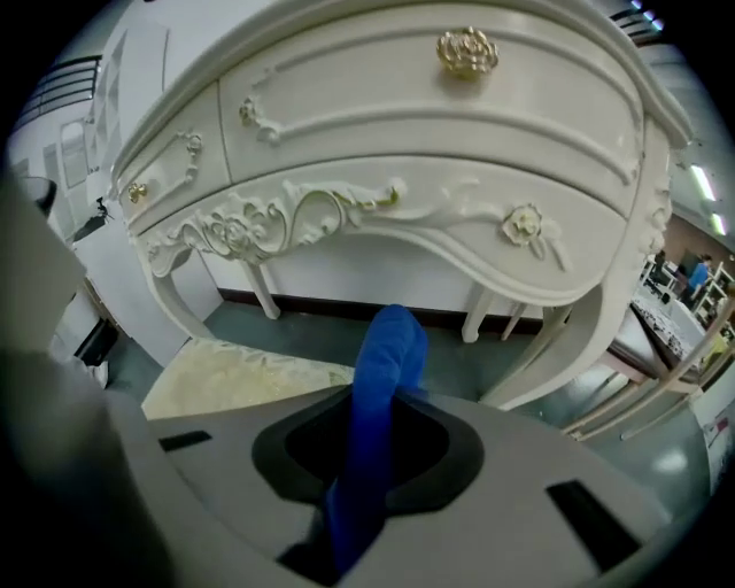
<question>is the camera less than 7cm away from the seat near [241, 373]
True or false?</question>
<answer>false</answer>
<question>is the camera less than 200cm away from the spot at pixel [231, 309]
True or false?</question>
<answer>true</answer>
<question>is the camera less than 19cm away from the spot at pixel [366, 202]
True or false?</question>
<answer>true</answer>
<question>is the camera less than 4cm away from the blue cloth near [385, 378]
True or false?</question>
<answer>false</answer>
